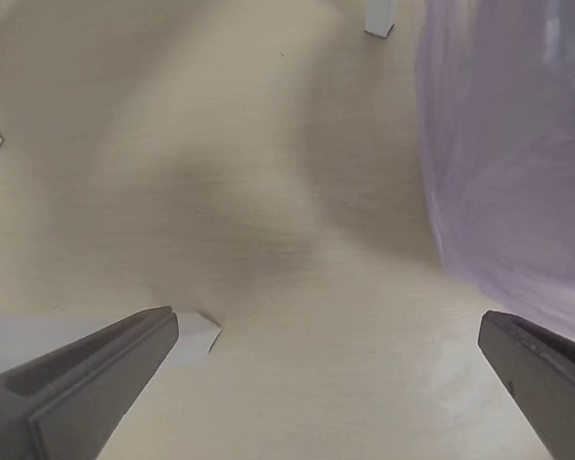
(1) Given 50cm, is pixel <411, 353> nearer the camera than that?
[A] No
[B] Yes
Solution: B
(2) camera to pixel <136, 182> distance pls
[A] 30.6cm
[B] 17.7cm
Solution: A
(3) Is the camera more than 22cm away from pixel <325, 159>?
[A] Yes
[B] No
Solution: A
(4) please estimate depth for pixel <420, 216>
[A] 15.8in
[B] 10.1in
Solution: B
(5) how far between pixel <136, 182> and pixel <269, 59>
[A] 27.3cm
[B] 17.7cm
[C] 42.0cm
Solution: B
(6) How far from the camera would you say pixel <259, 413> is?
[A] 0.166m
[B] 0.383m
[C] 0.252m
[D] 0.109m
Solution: C
